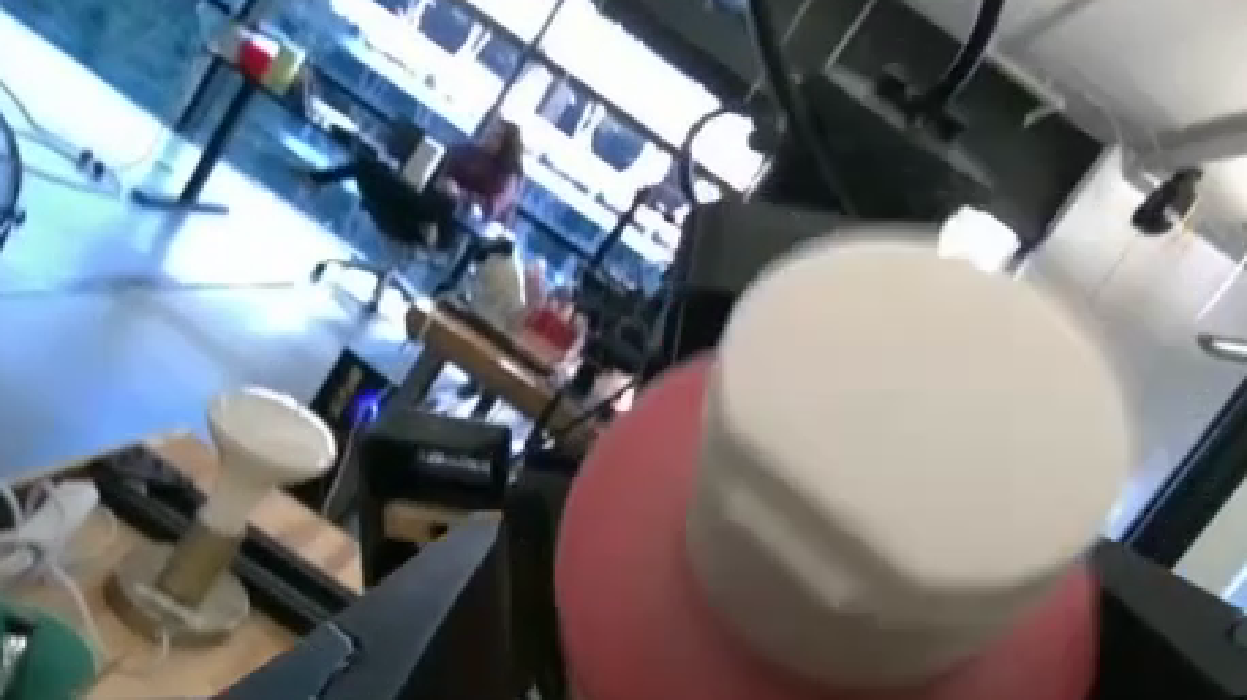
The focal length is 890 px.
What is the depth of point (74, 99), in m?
3.999
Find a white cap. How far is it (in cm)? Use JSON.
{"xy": [916, 445], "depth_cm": 5.9}
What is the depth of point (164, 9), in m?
4.169
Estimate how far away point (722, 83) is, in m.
4.549
